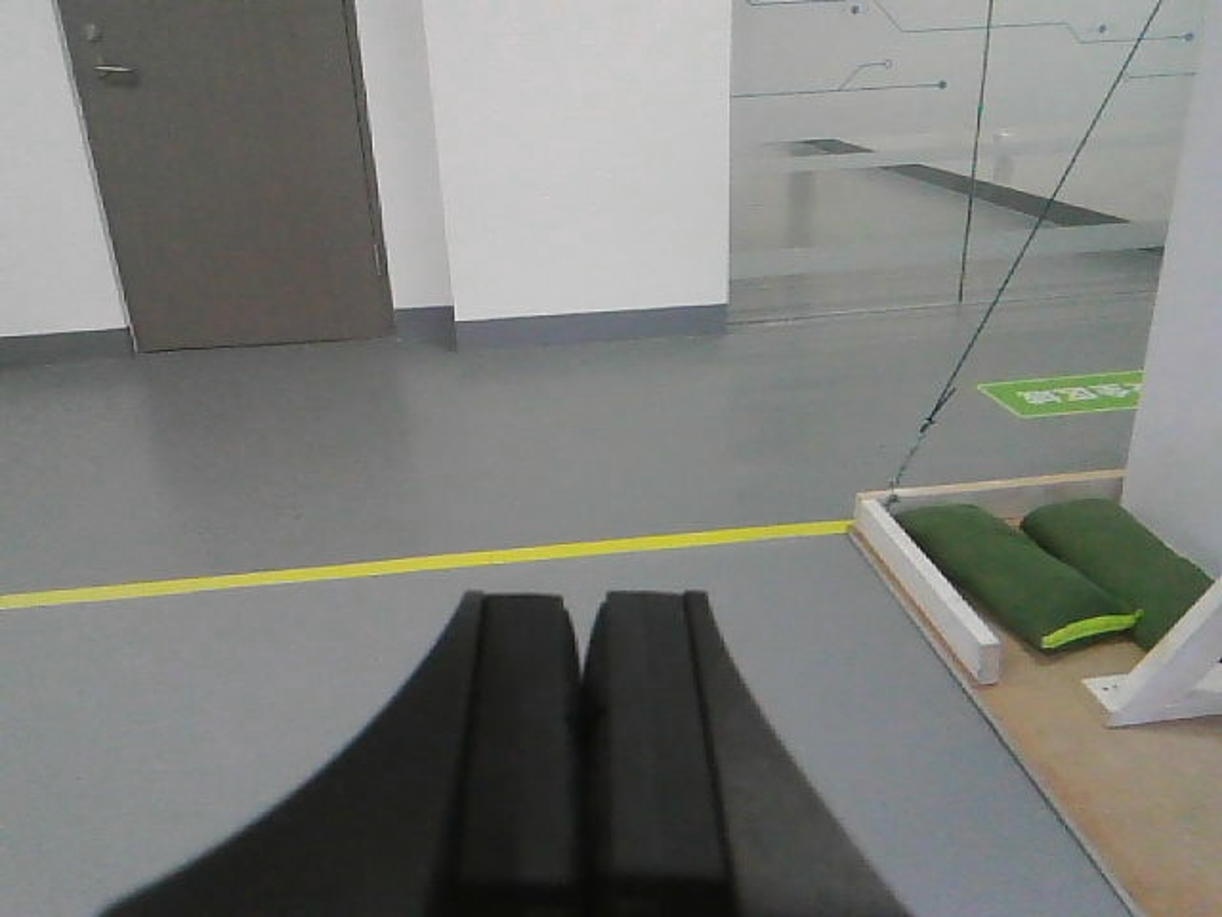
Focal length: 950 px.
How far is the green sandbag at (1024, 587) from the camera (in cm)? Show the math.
True span ≈ 40.3 cm
Edges: (910, 510), (1097, 637)
Apparent span = sqrt((1097 - 910)^2 + (637 - 510)^2) = 226 px
Distance from the camera = focal length * true span / apparent span = 950 * 40.3 / 226 = 169.4 cm
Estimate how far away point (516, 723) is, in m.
0.101
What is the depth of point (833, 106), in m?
3.123
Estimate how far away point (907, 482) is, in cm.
216.6
